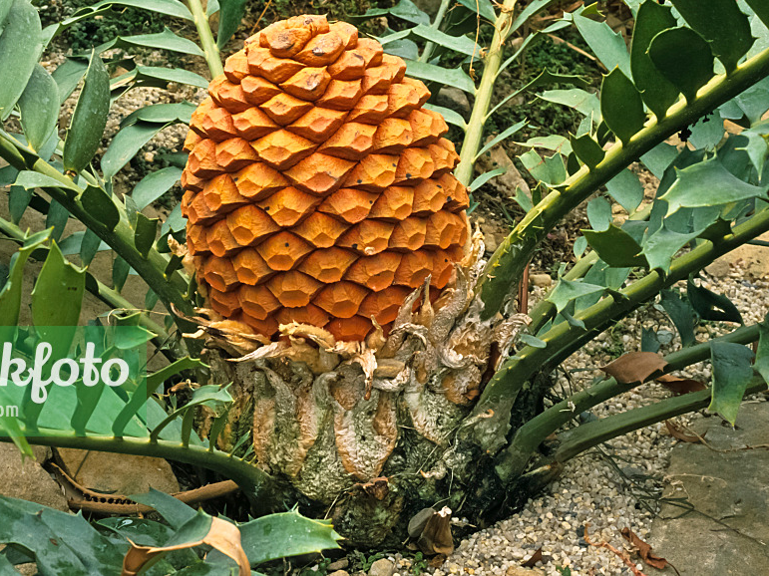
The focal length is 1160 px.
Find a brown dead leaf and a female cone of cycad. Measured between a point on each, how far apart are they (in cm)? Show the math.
Brown dead leaf: at (634, 367), depth ≈ 118.3 cm
Female cone of cycad: at (319, 184), depth ≈ 113.0 cm
Offset in the image plane ≈ 37.2 cm
Depth offset = 118.3 - 113.0 = 5.3 cm
Distance = sqrt(offset in the image plane^2 + depth offset^2) = sqrt(37.2^2 + 5.3^2) = 37.6 cm
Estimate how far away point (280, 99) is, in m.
1.138
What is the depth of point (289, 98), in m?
1.141
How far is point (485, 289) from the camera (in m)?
1.211
